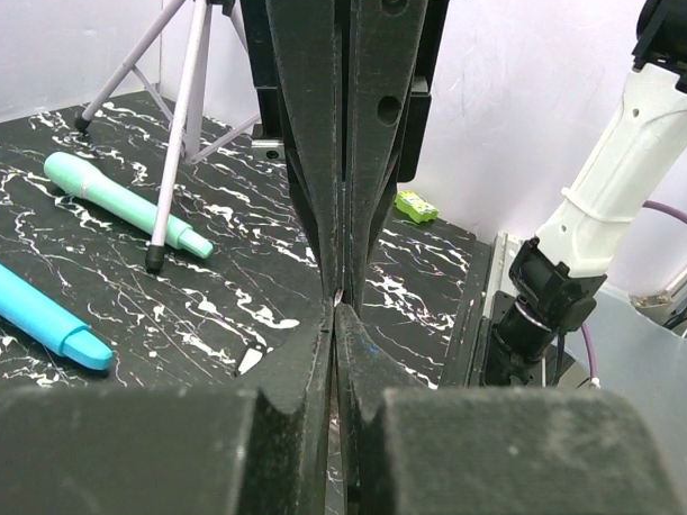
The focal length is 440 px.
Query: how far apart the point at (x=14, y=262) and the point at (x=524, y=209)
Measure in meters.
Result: My estimate is 0.725 m.
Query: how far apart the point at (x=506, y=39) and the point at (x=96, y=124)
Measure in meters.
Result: My estimate is 0.652 m.
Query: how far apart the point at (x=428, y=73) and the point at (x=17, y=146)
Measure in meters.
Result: My estimate is 0.644 m.
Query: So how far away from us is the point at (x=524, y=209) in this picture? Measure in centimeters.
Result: Approximately 75.7 cm.
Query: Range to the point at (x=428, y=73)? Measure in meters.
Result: Depth: 0.176 m.
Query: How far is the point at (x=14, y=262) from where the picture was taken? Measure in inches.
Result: Roughly 17.2 in.
